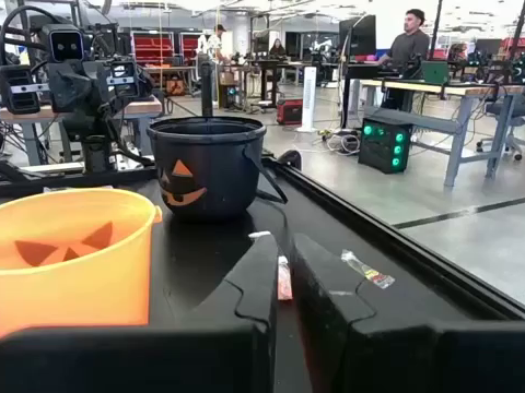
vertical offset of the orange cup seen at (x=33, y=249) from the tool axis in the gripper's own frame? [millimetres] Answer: Shift 104 mm down.
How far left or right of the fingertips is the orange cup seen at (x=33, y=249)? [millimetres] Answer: About 206 mm to the left.
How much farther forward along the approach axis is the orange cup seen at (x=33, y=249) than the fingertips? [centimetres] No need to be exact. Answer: Looks like 19 cm.
